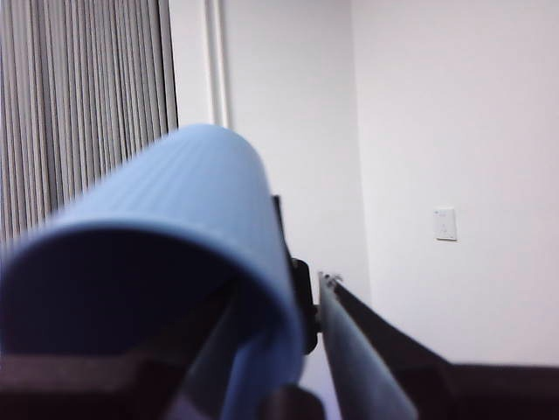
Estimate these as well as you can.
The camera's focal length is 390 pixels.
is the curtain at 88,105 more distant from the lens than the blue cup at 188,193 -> yes
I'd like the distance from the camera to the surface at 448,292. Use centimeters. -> 122cm
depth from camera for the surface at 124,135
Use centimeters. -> 187cm
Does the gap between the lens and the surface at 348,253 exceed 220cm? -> no
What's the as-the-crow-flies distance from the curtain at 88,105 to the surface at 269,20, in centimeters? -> 94cm
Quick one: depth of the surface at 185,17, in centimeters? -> 153cm
